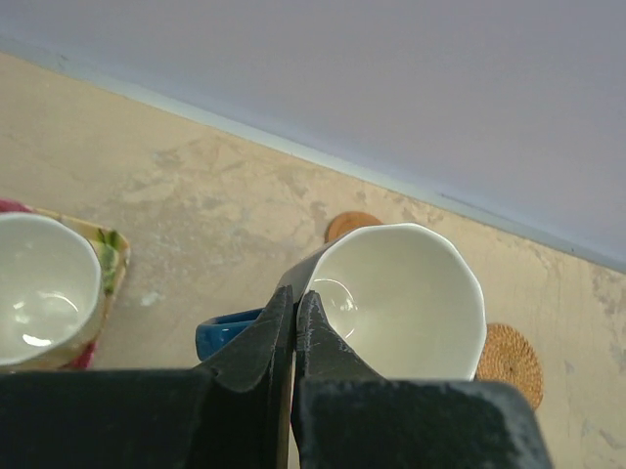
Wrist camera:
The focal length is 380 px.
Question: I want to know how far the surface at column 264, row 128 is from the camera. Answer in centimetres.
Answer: 48.0 centimetres

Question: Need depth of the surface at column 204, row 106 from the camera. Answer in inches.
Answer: 18.0 inches

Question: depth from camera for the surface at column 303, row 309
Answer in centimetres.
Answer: 12.0 centimetres

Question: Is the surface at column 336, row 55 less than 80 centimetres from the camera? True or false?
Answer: true

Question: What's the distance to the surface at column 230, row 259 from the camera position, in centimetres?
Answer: 37.8 centimetres

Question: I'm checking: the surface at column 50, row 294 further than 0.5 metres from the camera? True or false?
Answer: false

